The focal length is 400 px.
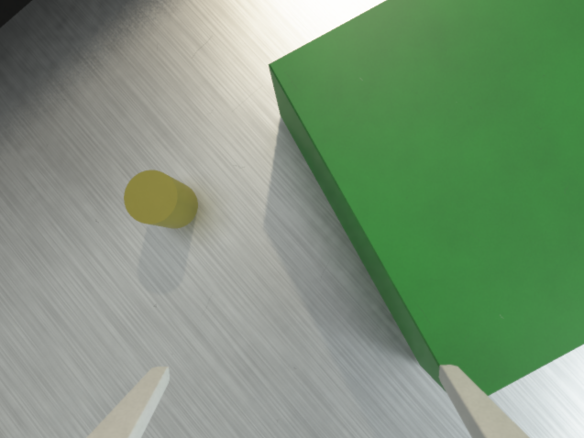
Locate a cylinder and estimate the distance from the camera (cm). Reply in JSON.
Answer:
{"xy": [159, 200], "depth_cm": 23.6}

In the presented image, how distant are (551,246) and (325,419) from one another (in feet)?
0.565

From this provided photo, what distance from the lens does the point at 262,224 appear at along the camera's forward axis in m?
0.275

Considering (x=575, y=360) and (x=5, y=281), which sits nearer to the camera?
(x=575, y=360)

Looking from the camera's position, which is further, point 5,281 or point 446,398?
point 5,281

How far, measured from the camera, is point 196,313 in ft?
0.891

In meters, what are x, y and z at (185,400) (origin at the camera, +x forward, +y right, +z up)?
(0.267, -0.072, -0.123)

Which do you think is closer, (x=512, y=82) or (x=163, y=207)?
(x=512, y=82)

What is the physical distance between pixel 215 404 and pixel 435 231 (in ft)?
0.605

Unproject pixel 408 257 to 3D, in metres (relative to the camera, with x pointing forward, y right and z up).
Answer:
(0.192, 0.056, -0.018)

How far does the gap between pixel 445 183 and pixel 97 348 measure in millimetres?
248

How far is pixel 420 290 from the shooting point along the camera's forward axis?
0.190m

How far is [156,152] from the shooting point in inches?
11.15

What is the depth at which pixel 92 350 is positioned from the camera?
0.273 metres

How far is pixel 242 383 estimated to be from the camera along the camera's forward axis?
26.6 cm

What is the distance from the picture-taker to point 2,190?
28.7 cm

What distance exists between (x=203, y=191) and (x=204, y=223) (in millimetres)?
23

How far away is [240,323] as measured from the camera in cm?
26.9

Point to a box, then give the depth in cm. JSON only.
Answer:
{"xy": [456, 170], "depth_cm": 19.4}
